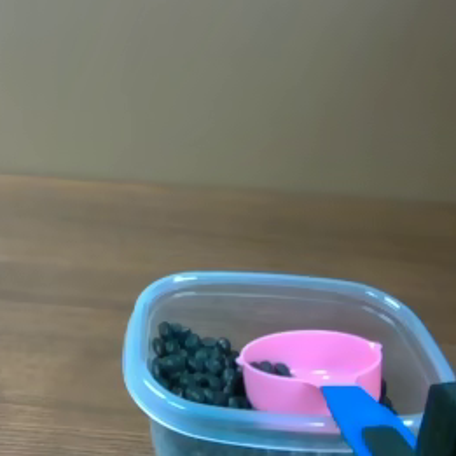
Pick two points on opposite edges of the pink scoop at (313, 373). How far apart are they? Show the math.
True size ~ 7.2 cm
Edge pixels: (243, 373), (380, 373)
Size in pixels = 380 - 243 = 137 px
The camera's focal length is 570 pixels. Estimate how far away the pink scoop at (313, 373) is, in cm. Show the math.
Depth = focal length * true size / size in pixels = 570 * 7.2 / 137 = 30.0 cm
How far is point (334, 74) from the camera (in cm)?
58.6
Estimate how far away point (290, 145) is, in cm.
62.2
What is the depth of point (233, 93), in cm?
59.7
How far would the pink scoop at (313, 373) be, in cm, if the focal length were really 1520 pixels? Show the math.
Depth = focal length * true size / size in pixels = 1520 * 7.2 / 137 = 79.9 cm
